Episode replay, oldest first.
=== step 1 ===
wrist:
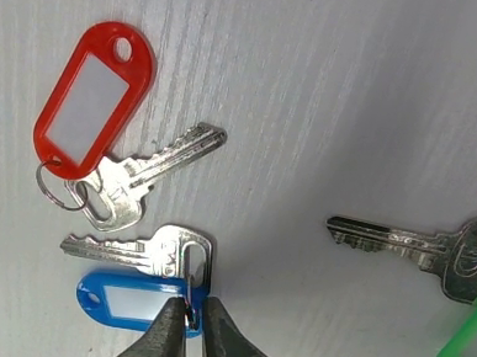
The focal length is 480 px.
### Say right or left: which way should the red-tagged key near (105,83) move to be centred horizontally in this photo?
right

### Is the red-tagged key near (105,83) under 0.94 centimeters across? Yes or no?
No

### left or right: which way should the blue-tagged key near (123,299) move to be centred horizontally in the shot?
right

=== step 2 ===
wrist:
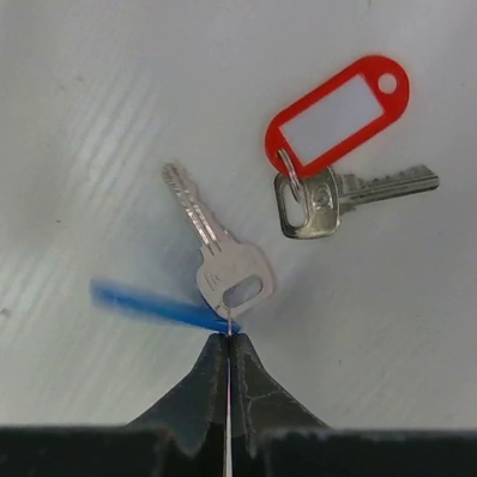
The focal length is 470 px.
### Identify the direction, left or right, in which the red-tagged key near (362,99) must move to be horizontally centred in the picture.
left

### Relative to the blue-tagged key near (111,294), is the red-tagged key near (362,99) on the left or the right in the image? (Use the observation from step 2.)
right

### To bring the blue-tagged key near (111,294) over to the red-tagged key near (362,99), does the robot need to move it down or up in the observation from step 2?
up

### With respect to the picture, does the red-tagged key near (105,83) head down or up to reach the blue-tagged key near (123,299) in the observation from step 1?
down

